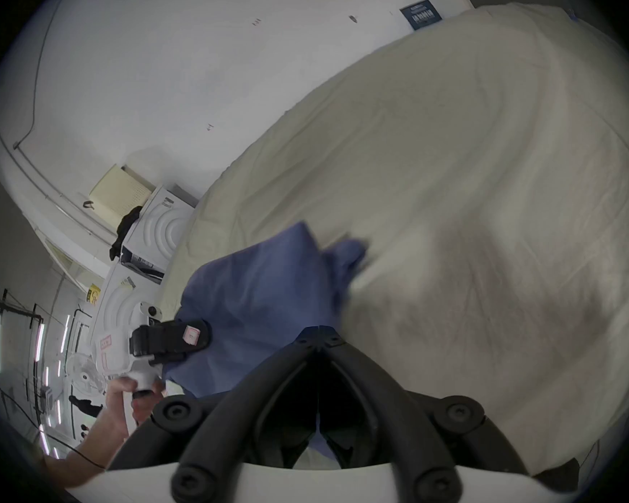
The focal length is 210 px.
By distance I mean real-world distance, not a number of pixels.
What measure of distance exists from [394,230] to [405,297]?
0.055m

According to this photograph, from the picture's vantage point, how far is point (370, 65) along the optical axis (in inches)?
16.56

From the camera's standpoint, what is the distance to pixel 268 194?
1.191ft

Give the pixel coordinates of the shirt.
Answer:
(265, 295)

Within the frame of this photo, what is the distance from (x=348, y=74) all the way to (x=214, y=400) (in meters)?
0.794

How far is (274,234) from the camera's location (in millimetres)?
280

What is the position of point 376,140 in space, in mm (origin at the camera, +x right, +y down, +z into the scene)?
(78, -138, 223)

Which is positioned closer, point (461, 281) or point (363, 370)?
point (363, 370)

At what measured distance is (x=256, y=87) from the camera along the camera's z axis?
0.798m

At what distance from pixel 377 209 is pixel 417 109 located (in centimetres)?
16.2

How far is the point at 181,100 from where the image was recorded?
80.9 centimetres

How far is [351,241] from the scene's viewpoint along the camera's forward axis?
16.9 centimetres

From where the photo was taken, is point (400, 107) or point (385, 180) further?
point (400, 107)

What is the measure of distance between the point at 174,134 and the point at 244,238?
4.170 ft

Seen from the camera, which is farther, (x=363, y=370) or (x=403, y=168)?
(x=403, y=168)

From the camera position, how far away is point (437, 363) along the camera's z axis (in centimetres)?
9.3

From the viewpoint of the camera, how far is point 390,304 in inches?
5.17

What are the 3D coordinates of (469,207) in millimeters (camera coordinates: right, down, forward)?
(111, -31, 116)
